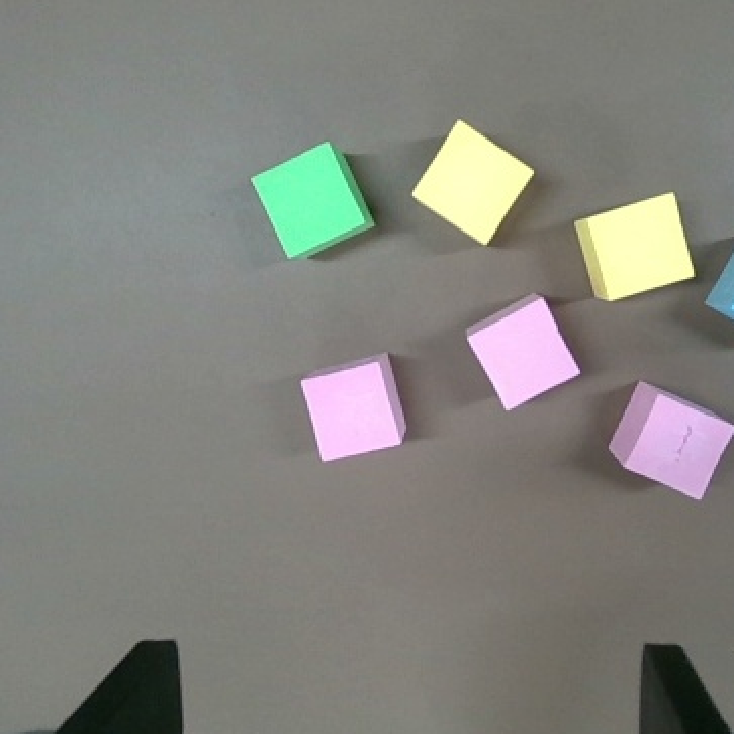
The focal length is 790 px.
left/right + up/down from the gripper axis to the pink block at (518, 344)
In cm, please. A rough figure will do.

Right 5 centimetres and up 6 centimetres

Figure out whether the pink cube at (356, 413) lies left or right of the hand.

Left

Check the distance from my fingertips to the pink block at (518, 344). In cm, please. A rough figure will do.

41 centimetres

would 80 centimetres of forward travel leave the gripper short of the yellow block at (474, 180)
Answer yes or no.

No

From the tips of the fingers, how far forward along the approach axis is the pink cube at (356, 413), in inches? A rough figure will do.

16 inches

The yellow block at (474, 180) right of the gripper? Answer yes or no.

Yes

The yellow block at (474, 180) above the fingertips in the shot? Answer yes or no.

Yes

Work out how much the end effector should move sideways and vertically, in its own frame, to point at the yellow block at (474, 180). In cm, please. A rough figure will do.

Right 2 centimetres and up 17 centimetres

